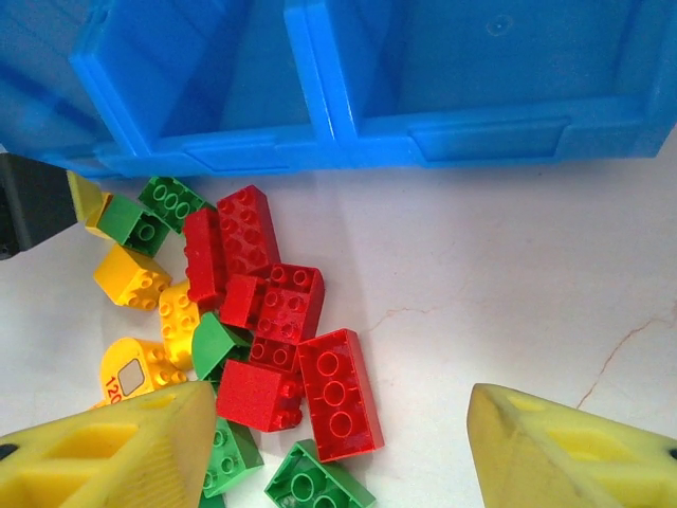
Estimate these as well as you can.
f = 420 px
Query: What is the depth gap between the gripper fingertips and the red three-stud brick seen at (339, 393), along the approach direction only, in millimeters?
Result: around 99 millimeters
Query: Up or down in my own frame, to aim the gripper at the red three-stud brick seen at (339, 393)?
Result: down
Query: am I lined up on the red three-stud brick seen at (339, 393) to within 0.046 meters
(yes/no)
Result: no
